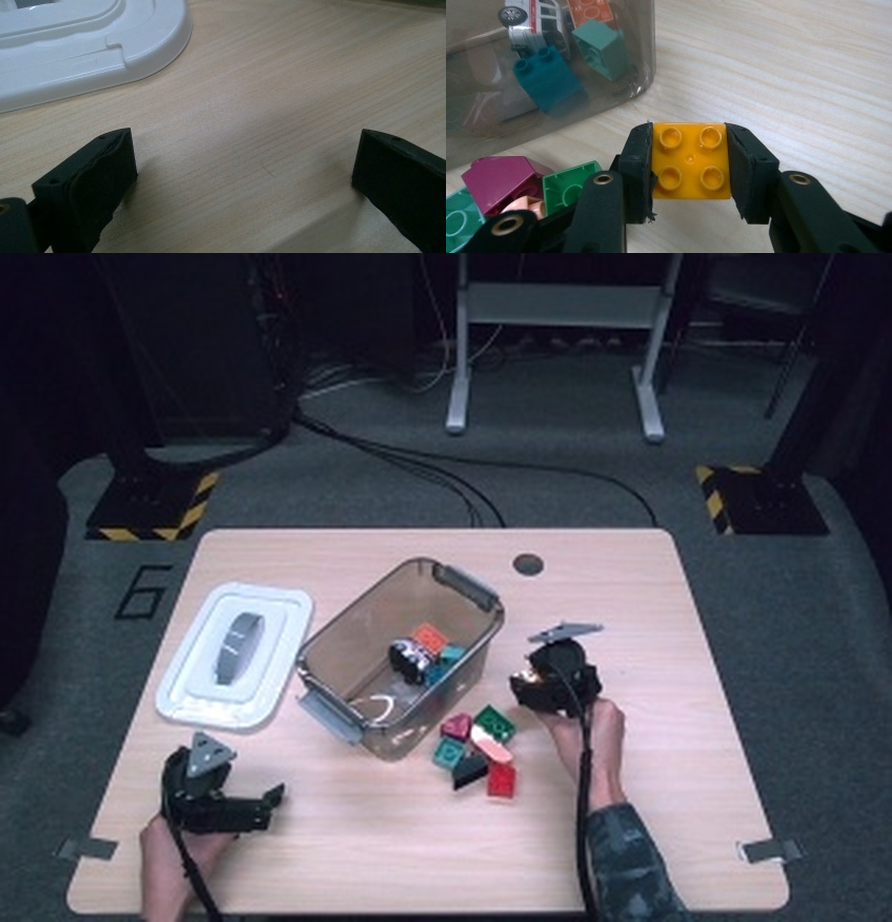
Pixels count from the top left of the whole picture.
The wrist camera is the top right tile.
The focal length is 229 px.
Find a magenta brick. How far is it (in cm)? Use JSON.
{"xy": [500, 175], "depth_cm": 12.4}
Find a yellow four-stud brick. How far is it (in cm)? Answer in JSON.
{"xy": [690, 162], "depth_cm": 9.3}
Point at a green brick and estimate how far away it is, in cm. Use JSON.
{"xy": [569, 185], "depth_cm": 13.2}
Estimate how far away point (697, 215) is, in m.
0.139
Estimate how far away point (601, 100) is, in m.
0.172
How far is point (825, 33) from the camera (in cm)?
19.3
